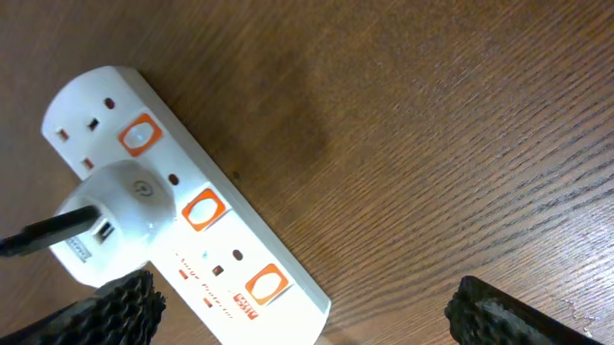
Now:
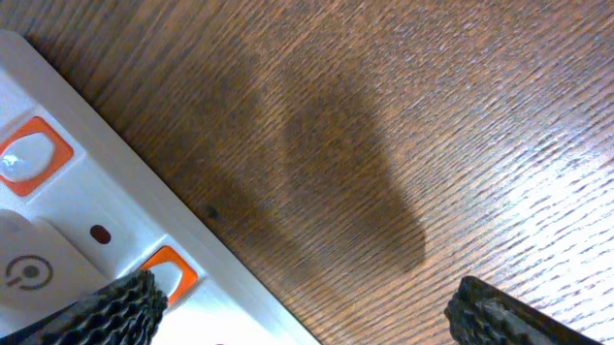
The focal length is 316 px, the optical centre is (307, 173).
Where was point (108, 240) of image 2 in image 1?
[177, 183]
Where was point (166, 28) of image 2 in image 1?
[215, 66]
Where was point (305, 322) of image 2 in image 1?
[292, 251]
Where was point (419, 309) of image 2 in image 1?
[365, 242]
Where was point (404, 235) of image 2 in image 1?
[352, 190]
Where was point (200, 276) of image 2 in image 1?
[227, 208]
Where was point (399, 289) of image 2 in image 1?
[351, 227]
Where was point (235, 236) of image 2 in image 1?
[250, 191]
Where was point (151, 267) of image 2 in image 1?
[199, 202]
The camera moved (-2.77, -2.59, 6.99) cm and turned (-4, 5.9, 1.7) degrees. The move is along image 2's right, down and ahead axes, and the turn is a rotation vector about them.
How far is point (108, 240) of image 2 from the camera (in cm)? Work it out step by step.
Match in image 1: (177, 183)
Lens distortion: small
Corrected for the turn = (177, 183) rotated by (4, -5.9, -1.7) degrees = (137, 165)
Parallax in y = 165 - 240 = -75 px
Pixels from centre = 165 - 173 = -8 px
Depth = (focal length * move down - pixels from centre * move ahead) / parallax = (316 * (-2.59) - (-8) * 6.99) / (-75) = (-818.44 - (-55.92)) / (-75) = -762.52 / (-75) = 10.2 cm
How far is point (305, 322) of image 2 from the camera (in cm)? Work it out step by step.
Match in image 1: (292, 251)
Lens distortion: small
Corrected for the turn = (292, 251) rotated by (4, -5.9, -1.7) degrees = (262, 229)
Parallax in y = 229 - 322 = -93 px
Pixels from centre = 229 - 173 = 56 px
Depth = (focal length * move down - pixels from centre * move ahead) / parallax = (316 * (-2.59) - 56 * 6.99) / (-93) = (-818.44 - 391.44) / (-93) = -1209.88 / (-93) = 13.0 cm
